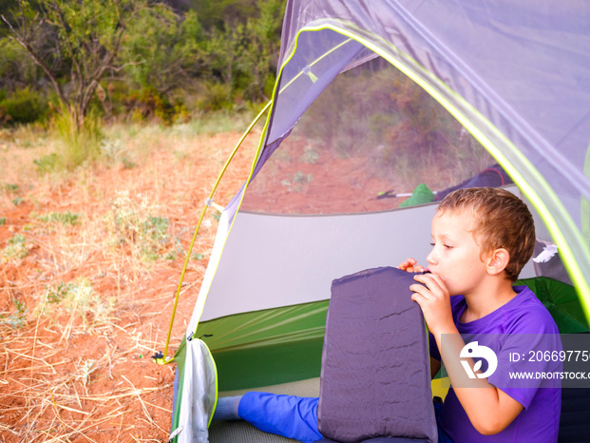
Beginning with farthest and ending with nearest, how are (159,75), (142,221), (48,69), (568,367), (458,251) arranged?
(159,75)
(48,69)
(142,221)
(568,367)
(458,251)

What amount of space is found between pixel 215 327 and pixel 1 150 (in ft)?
20.6

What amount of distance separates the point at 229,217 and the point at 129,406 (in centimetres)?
101

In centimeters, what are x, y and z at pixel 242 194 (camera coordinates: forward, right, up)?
(193, -21, 11)

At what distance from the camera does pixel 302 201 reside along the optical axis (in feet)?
9.22

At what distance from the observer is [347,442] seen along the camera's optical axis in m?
1.29

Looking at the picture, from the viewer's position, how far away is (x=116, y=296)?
121 inches

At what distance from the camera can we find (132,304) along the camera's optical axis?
3.00 metres

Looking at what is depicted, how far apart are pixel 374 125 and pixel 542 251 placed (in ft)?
6.15

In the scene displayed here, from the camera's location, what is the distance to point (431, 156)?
3257mm

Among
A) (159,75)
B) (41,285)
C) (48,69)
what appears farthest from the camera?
(159,75)

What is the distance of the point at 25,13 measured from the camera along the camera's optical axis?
7682mm

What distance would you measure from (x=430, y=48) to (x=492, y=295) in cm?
65

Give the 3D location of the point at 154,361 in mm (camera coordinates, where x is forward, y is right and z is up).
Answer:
(2308, -692, -689)

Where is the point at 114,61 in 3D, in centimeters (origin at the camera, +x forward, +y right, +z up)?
(997, -384, 341)

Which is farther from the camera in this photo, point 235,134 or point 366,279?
point 235,134

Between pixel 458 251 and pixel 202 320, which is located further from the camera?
pixel 202 320

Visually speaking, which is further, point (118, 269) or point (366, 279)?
point (118, 269)

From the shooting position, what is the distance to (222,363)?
226cm

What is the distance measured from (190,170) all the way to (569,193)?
4767 mm

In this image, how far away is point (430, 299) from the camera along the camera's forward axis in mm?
1194

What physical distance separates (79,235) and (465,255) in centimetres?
348

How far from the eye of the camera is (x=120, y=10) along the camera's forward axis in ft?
25.8
